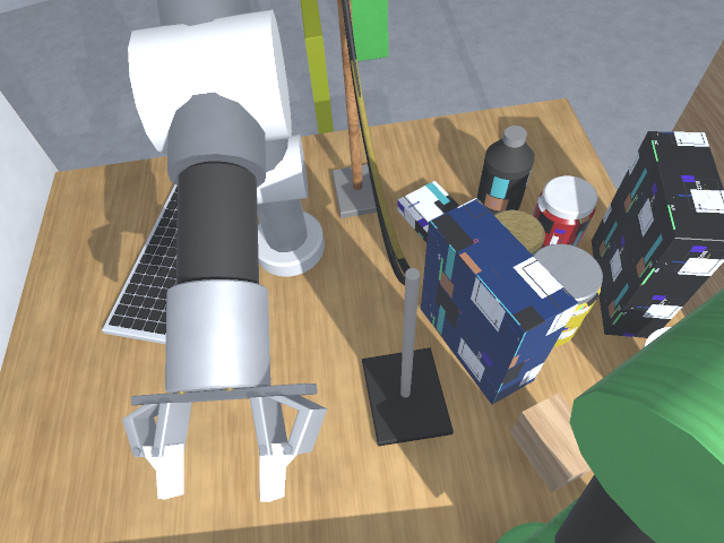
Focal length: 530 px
lens-to-block located at <550, 442> distance (centimetres) ... 58.9
estimated depth of the point at <673, 220> (centimetres) ... 57.3
the box located at <662, 233> distance from viewpoint (centimetres) ... 58.9
camera-nearest of the point at <623, 326> and the point at <643, 477> ... point at <643, 477>
